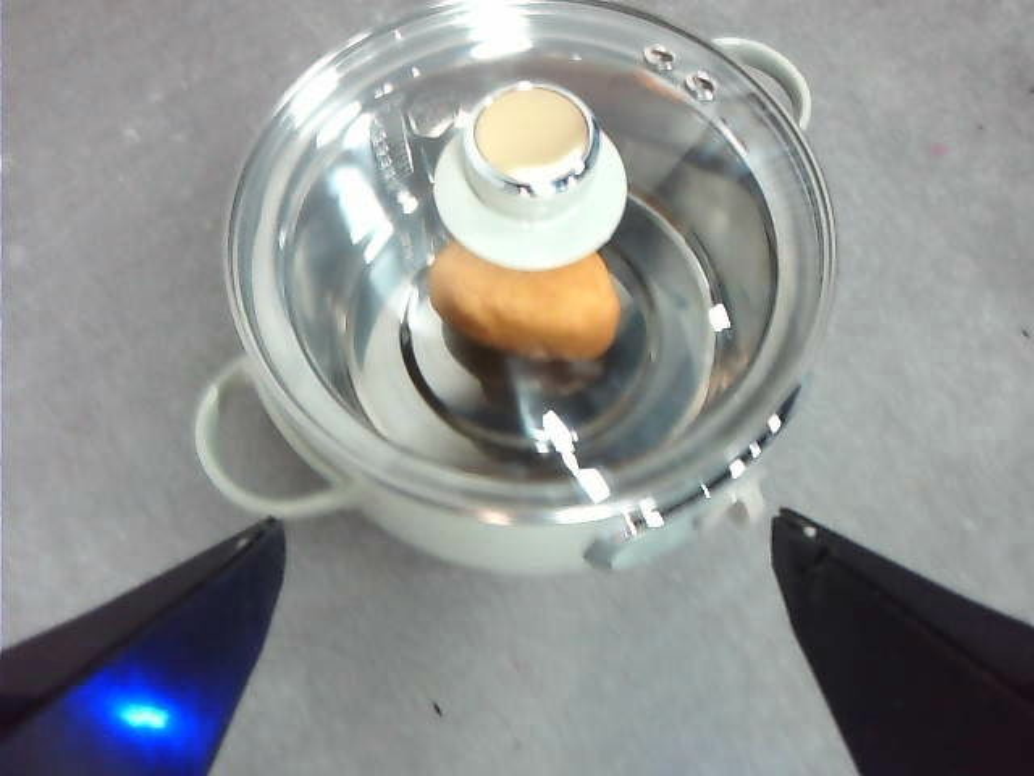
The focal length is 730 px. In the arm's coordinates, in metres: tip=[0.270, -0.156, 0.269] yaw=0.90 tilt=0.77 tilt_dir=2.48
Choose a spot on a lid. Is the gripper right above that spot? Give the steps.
Lid: at (533, 267)
Where the gripper would land: (535, 651)
Offset right in the image ≈ 0.002 m
Offset up in the image ≈ 0.119 m
Image right, in the arm's axes = (cos(yaw), sin(yaw)) = (cos(0.90), sin(0.90)) = (0.622, 0.783)
Image up, in the arm's axes = (-sin(yaw), cos(yaw)) = (-0.783, 0.622)
Move = offset right × image right + offset up × image up = 0.002 × (0.622, 0.783) + 0.119 × (-0.783, 0.622) = (-0.092, 0.076) m
Target = tip + move = (0.270, -0.156) + (-0.092, 0.076) = (0.178, -0.080) m
Length of the move = √((-0.092)² + 0.076²) = 0.119 m
Lined up (within 0.02 m)? 0.119 ≥ 0.02, so no
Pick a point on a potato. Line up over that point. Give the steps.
Potato: at (527, 304)
Where the gripper would land: (535, 651)
Offset right in the image ≈ -0.002 m
Offset up in the image ≈ 0.129 m
Image right, in the arm's axes = (cos(yaw), sin(yaw)) = (cos(0.90), sin(0.90)) = (0.622, 0.783)
Image up, in the arm's axes = (-sin(yaw), cos(yaw)) = (-0.783, 0.622)
Move = offset right × image right + offset up × image up = -0.002 × (0.622, 0.783) + 0.129 × (-0.783, 0.622) = (-0.102, 0.079) m
Target = tip + move = (0.270, -0.156) + (-0.102, 0.079) = (0.168, -0.077) m
Length of the move = √((-0.102)² + 0.079²) = 0.129 m
Lined up before the move (within 0.02 m)? 0.129 ≥ 0.02, so no
